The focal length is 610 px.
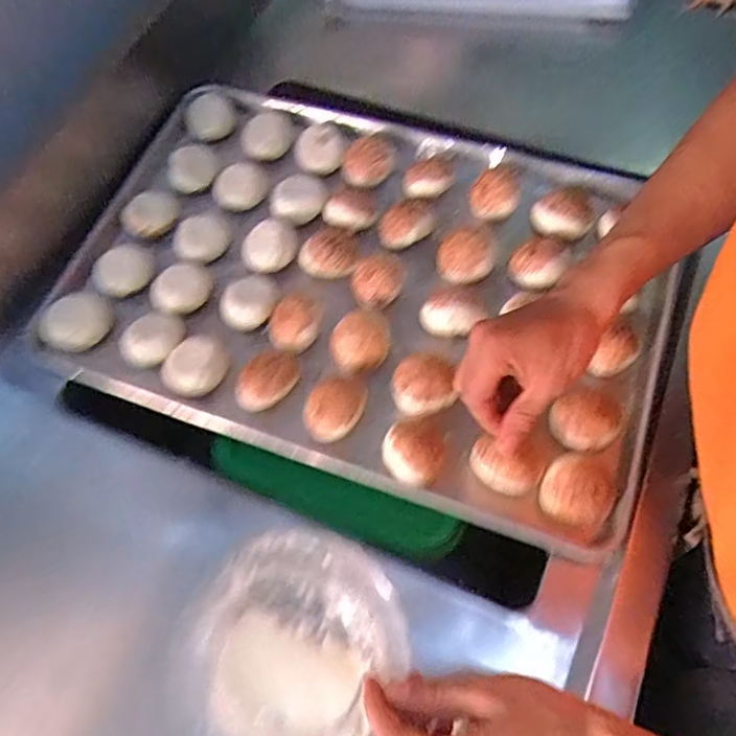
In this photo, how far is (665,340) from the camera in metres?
0.582

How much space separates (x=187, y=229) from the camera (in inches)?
26.73

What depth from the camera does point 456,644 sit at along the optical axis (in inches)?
20.27

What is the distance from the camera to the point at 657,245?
0.433 metres

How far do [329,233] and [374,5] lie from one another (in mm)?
472

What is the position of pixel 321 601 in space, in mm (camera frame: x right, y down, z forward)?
(-39, 198, 514)

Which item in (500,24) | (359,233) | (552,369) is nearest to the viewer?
(552,369)

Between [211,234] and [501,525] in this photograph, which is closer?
[501,525]

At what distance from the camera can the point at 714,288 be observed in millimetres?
402

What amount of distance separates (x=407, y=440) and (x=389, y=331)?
0.371ft

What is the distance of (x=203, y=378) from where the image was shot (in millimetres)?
585

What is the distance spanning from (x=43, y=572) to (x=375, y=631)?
0.376 metres

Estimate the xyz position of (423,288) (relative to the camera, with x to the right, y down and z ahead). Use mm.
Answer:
(63, -90, 681)

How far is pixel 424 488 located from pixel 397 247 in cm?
26.7

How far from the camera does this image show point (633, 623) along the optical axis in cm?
49.5

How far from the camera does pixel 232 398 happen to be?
578 mm

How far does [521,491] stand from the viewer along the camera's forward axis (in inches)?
20.69

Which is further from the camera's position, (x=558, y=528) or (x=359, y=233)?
(x=359, y=233)

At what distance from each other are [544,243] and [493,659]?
1.292 feet

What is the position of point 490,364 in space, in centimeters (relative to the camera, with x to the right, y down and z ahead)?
(8.4, -0.3, 41.6)

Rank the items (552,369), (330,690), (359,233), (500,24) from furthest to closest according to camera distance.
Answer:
(500,24), (359,233), (330,690), (552,369)

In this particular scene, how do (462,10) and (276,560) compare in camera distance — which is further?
(462,10)

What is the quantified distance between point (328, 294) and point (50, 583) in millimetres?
421
